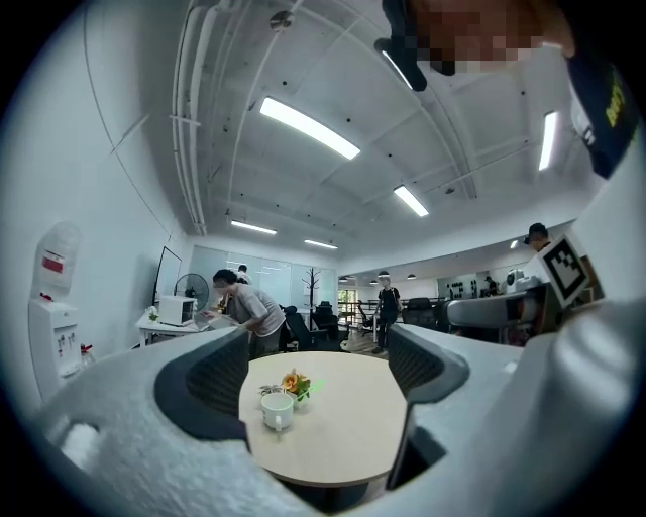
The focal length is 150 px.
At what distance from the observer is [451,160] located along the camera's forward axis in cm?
201.9

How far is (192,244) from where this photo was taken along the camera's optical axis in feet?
11.713

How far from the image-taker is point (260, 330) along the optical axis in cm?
137.0

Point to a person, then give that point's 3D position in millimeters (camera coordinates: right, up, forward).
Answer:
(248, 306), at (-693, -470, 1299)

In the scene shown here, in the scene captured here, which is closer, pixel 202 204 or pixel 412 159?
pixel 412 159

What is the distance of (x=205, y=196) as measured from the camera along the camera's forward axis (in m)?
3.293

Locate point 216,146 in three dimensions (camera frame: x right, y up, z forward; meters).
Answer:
(-2.042, 2.093, 2.189)

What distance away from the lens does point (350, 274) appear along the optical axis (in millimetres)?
5920

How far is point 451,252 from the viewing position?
3325mm

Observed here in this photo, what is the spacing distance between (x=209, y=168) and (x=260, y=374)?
10.378 ft

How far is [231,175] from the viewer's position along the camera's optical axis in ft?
6.825

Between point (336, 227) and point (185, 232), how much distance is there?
4760 mm

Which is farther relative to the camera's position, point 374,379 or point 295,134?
point 295,134

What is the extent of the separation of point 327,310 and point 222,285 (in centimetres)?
192.9

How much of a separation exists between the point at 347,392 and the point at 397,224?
5.071 metres

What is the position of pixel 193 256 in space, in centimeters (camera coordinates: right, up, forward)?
(-367.2, -2.7, 354.6)

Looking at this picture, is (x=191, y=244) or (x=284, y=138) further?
(x=191, y=244)

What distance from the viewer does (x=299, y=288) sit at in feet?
17.648

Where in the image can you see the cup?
(276,409)
